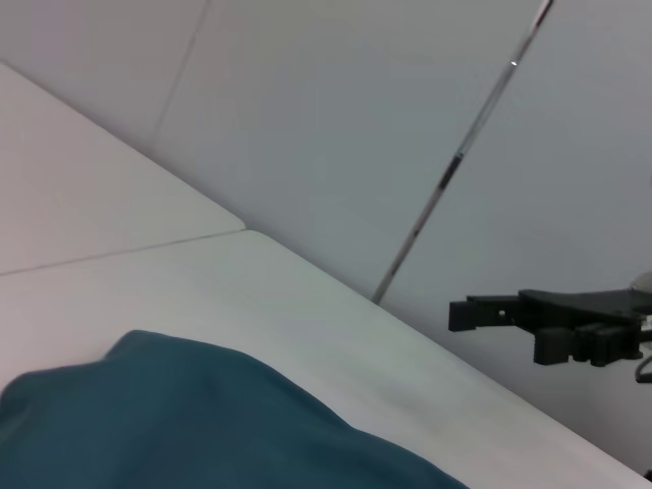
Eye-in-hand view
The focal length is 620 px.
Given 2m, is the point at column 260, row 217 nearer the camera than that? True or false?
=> True
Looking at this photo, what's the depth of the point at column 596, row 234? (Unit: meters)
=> ~0.697m
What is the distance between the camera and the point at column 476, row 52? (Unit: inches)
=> ~27.8in
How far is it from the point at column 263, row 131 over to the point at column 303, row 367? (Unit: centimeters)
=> ~37.4cm
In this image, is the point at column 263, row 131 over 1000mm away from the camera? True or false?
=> False
